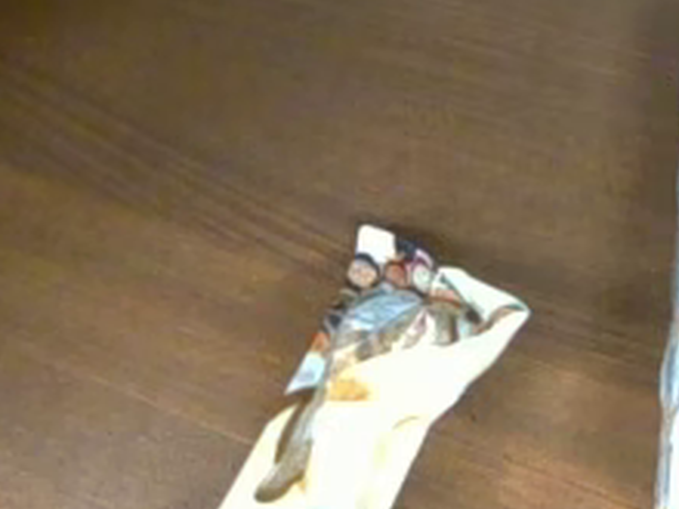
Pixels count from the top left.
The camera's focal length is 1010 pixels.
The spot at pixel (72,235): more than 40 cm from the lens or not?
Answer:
Yes.
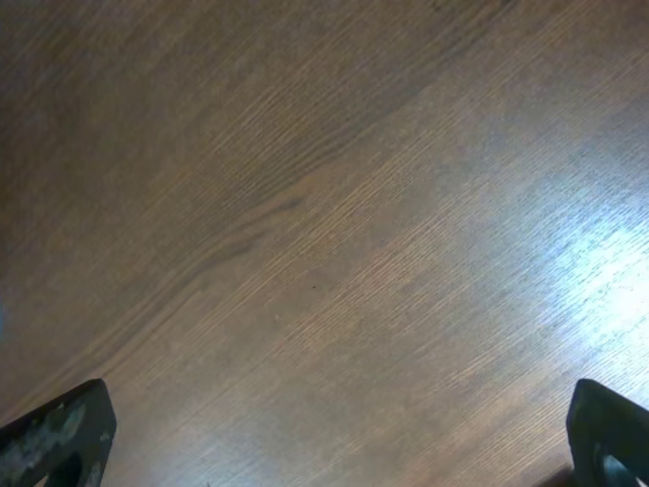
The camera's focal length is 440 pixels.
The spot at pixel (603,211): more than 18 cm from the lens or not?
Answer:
Yes.
